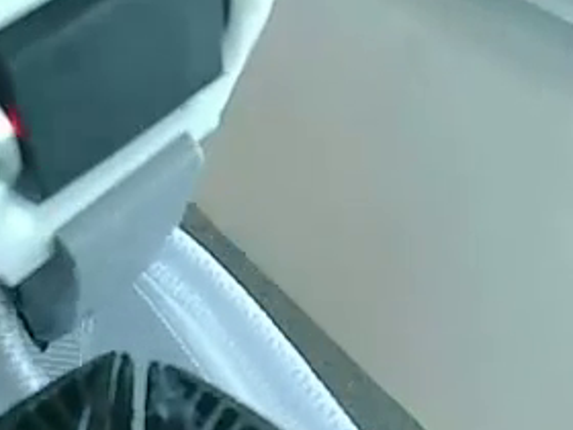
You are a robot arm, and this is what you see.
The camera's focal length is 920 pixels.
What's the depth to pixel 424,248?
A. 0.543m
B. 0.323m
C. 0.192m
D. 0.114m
A
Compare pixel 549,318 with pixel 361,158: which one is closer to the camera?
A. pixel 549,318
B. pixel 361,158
A
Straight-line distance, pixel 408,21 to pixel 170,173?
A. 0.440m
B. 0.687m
A
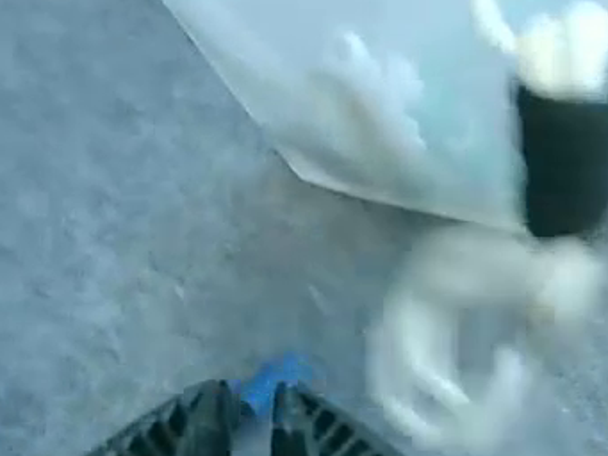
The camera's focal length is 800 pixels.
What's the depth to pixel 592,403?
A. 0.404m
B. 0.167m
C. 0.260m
C
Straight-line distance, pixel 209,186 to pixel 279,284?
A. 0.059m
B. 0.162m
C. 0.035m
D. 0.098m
A
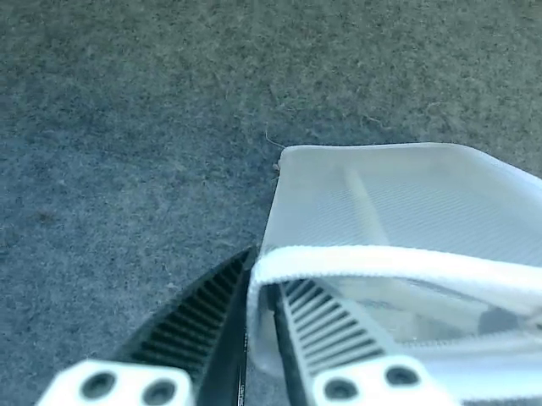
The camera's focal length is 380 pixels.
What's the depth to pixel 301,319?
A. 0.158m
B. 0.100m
B
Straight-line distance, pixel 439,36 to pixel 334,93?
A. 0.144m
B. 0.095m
B
